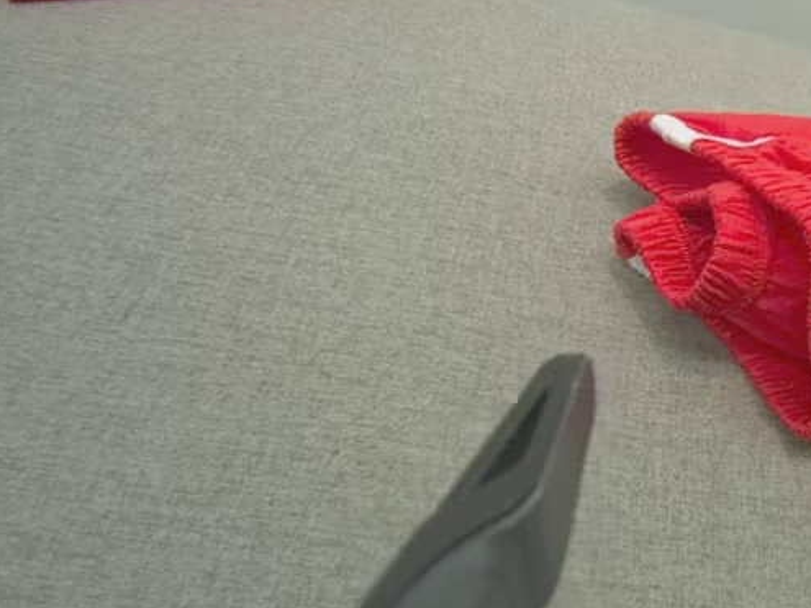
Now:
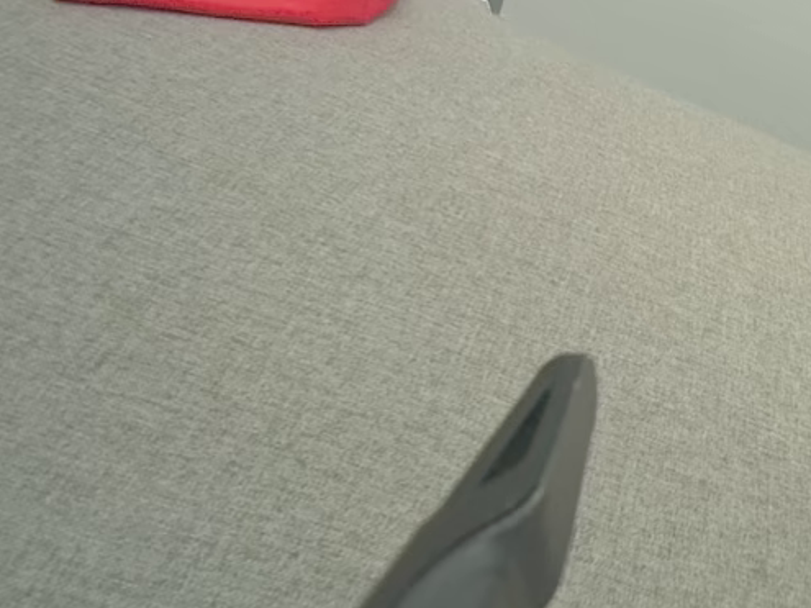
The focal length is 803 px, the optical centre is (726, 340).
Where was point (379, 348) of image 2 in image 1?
[377, 267]
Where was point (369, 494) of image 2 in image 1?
[392, 393]
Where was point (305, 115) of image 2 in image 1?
[269, 70]
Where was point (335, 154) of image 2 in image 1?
[303, 101]
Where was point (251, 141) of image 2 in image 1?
[223, 101]
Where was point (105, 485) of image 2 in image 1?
[154, 418]
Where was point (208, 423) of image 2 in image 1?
[235, 353]
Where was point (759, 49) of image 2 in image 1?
out of view
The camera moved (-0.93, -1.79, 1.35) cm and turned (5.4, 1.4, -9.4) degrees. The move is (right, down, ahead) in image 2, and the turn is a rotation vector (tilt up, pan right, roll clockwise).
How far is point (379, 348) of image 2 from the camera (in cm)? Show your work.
In image 1: (377, 267)
Lens distortion: small
Corrected for the turn = (377, 267) rotated by (-5.4, -1.4, 9.4) degrees = (367, 284)
Disparity in y = 284 − 348 = -64 px
Pixels from centre = 284 − 340 = -56 px
Depth = (focal length × move down − pixels from centre × move ahead) / disparity = (803 × (-1.79) − (-56) × 1.35) / (-64) = (-1437.37 − (-75.6)) / (-64) = -1361.77 / (-64) = 21.3 cm
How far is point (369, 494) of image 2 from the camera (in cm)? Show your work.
In image 1: (392, 393)
Lens distortion: small
Corrected for the turn = (392, 393) rotated by (-5.4, -1.4, 9.4) degrees = (356, 412)
Disparity in y = 412 − 494 = -82 px
Pixels from centre = 412 − 340 = 72 px
Depth = (focal length × move down − pixels from centre × move ahead) / disparity = (803 × (-1.79) − 72 × 1.35) / (-82) = (-1437.37 − 97.2) / (-82) = -1534.57 / (-82) = 18.7 cm
